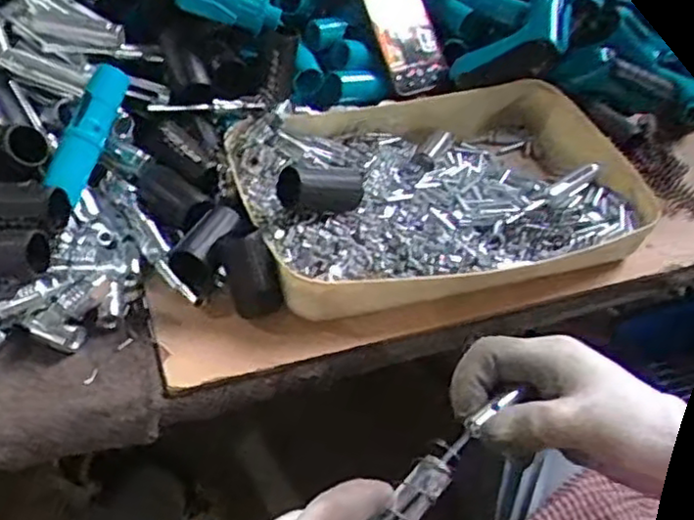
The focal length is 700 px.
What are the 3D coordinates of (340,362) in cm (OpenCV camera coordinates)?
(-0.5, 7.4, 50.7)

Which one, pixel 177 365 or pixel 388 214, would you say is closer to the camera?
pixel 177 365

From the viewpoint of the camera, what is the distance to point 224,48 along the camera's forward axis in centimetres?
64.7

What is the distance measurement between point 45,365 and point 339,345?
0.20 m

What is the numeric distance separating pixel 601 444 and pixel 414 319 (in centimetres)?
19.5

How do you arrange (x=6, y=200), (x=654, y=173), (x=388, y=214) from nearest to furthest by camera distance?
(x=6, y=200), (x=388, y=214), (x=654, y=173)

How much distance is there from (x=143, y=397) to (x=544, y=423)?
26.2 cm

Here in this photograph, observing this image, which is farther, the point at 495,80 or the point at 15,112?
the point at 495,80

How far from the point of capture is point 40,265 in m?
0.49

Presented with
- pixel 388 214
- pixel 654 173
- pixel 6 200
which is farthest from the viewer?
pixel 654 173

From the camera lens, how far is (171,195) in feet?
1.81

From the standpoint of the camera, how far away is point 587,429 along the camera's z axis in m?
0.36

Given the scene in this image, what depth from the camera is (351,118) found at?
2.138 ft

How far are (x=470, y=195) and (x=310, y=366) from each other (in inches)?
8.20

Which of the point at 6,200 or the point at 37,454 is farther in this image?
the point at 6,200

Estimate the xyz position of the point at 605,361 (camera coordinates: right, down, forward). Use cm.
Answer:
(14.0, 5.5, 37.7)

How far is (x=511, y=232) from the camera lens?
1.814 ft

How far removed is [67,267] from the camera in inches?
20.02

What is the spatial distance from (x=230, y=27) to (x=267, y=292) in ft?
0.83

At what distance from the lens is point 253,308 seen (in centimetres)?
51.5

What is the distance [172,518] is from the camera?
0.93 metres

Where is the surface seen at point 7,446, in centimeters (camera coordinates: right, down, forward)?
(-21.4, 11.8, 44.1)

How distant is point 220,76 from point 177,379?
27.8cm
